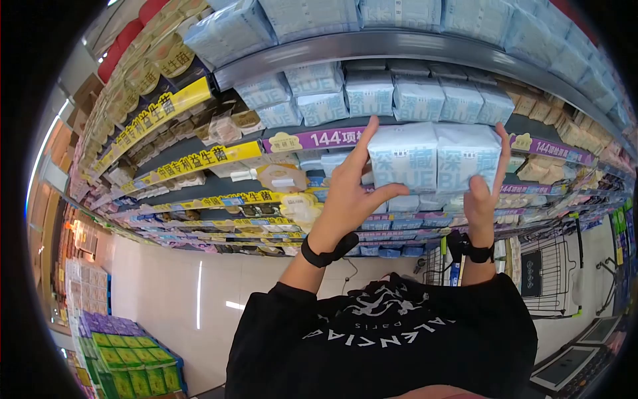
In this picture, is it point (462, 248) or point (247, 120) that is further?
point (247, 120)

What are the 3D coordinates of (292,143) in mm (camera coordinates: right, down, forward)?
(-102, -146, 412)

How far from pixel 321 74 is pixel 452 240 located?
1.230 feet

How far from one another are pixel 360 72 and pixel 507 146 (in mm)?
315

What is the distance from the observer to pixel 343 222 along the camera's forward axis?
0.289 meters

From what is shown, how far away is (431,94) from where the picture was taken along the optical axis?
0.969 feet

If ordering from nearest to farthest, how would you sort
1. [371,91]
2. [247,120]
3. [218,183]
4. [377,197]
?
1. [377,197]
2. [371,91]
3. [247,120]
4. [218,183]

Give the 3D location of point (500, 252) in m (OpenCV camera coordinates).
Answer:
(0.931, 0.238, 0.900)

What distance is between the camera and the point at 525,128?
1.212ft

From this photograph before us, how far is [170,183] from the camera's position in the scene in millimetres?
703

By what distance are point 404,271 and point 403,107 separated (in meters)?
1.538

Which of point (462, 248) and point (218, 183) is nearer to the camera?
point (462, 248)

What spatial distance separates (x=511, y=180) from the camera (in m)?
0.556

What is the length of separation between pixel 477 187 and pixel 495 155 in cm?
4.9

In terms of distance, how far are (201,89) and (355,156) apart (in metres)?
0.282

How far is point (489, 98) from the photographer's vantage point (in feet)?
0.931

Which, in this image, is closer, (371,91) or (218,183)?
(371,91)

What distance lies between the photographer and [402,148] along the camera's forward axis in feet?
0.717

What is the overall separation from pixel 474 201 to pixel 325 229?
0.727 feet

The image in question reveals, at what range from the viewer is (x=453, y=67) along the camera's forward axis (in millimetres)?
330

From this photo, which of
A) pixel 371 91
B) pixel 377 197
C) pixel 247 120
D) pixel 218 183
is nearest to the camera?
pixel 377 197

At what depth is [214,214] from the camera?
101.0 cm

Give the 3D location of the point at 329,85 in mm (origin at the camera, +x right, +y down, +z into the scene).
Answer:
(-18, -213, 298)
